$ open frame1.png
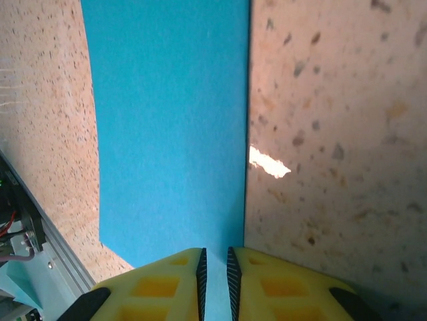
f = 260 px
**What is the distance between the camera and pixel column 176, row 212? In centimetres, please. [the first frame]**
approximately 10.8 centimetres

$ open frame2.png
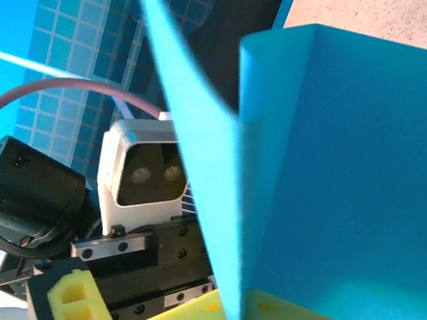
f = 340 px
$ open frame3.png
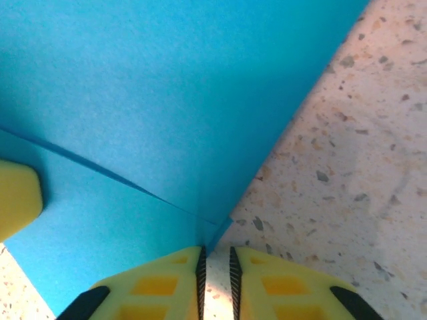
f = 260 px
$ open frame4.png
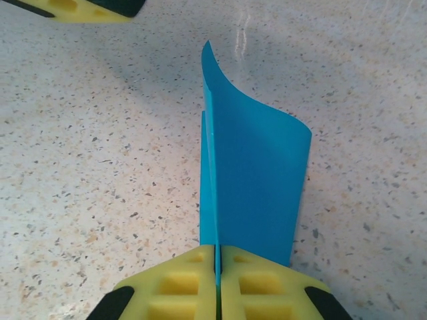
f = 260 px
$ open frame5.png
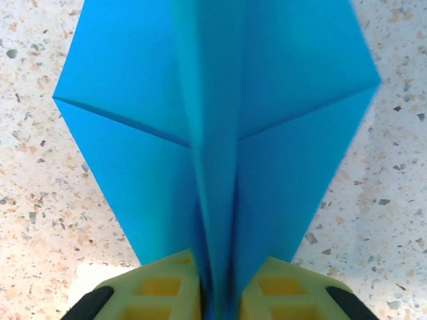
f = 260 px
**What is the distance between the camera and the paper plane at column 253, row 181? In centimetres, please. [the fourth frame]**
approximately 15.1 centimetres

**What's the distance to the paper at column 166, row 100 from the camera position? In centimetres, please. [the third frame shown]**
approximately 8.7 centimetres

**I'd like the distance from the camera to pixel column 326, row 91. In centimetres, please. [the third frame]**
approximately 7.9 centimetres

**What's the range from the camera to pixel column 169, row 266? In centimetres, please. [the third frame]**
approximately 7.3 centimetres

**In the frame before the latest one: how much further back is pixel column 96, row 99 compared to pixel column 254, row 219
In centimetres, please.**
approximately 7.9 centimetres

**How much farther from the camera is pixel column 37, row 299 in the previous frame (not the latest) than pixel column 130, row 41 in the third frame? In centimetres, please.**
3.4 centimetres

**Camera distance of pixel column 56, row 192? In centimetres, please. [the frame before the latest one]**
approximately 15.8 centimetres

